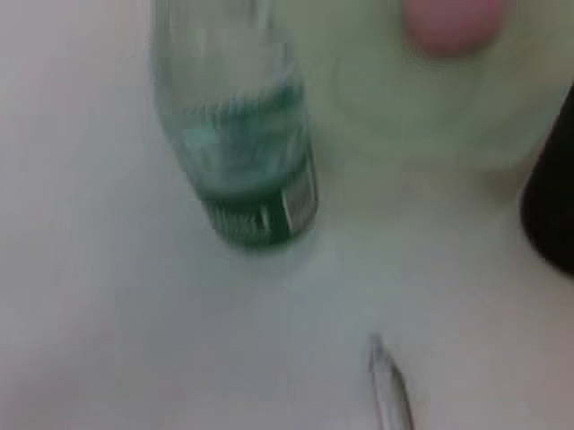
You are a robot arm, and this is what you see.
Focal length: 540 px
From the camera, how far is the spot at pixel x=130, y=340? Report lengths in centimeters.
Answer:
28.6 centimeters.
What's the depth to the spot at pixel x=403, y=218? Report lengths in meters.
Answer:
0.302 meters.
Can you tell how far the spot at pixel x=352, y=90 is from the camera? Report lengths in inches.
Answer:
13.2 inches.
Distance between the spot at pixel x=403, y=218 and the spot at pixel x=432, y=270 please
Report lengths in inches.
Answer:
1.4 inches.
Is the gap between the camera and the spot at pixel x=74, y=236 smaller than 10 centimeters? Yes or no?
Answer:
No.
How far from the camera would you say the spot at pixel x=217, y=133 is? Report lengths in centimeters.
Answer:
21.1 centimeters.
